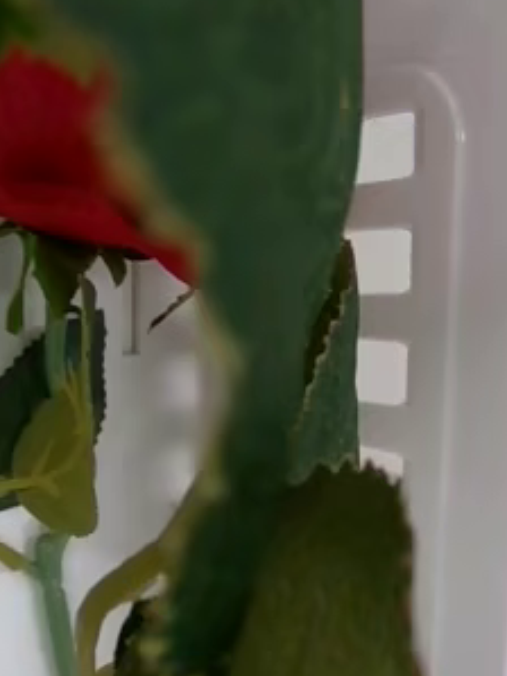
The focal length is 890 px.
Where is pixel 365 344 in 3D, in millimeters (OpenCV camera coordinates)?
(26, 2, 210)

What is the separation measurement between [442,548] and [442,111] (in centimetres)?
9.3

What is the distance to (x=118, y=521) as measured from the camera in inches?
9.47

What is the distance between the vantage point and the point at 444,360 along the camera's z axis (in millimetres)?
192

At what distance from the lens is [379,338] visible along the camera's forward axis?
0.21 m

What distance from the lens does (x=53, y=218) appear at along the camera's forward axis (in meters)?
0.18

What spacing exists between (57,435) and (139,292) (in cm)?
5.2

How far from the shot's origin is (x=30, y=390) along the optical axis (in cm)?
21.4

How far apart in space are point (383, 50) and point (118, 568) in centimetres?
14.4

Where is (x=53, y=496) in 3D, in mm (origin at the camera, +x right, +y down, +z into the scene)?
(-47, 37, 204)

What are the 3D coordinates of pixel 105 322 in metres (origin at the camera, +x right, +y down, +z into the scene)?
(-0.039, -0.004, 0.234)

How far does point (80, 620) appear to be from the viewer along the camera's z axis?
8.89 inches

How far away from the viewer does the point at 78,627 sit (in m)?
0.23

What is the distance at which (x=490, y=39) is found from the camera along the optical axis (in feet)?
0.60

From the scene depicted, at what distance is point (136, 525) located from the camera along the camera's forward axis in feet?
0.80
